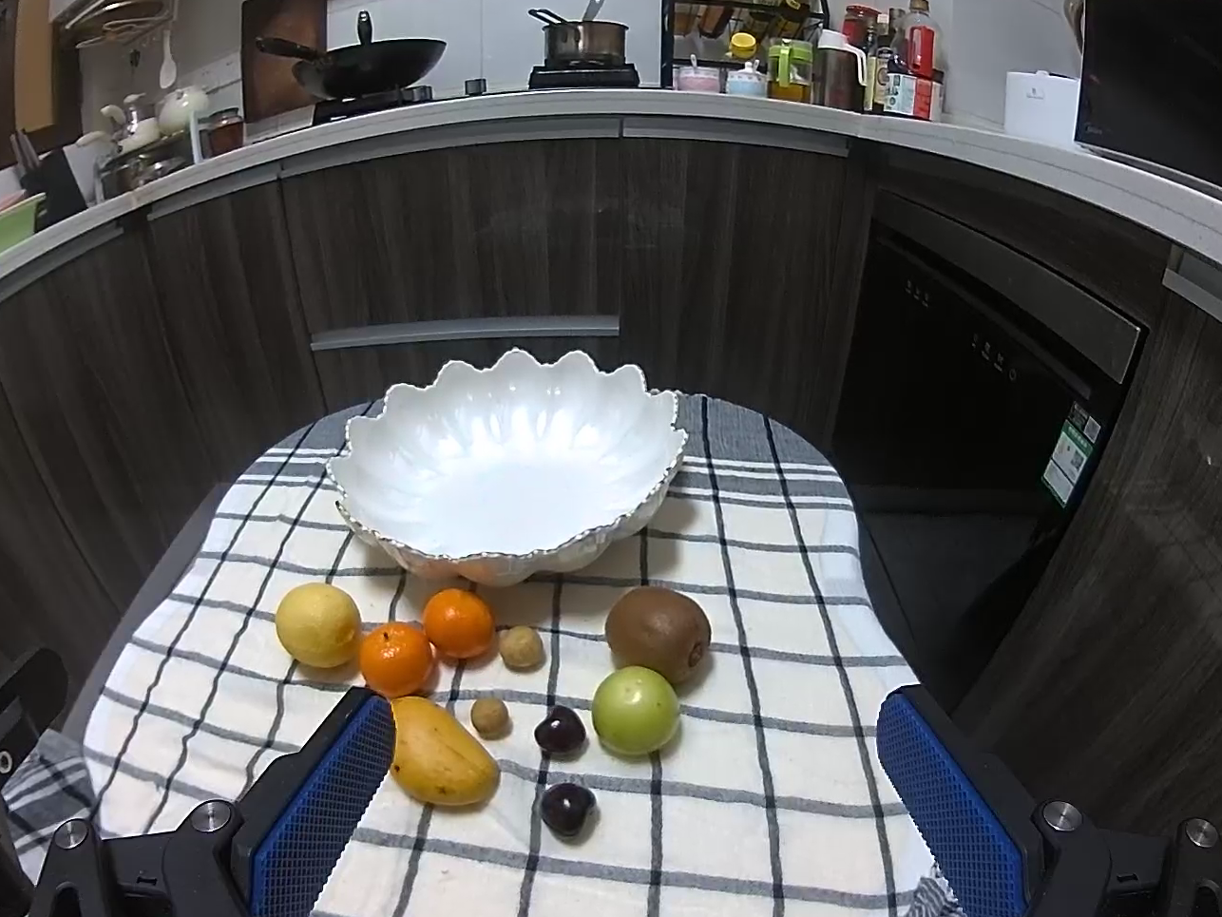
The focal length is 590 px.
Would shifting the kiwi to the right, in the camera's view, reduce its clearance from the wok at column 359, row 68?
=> No.
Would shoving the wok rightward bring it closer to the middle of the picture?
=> Yes.
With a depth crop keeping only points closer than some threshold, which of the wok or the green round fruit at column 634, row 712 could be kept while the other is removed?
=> The green round fruit.
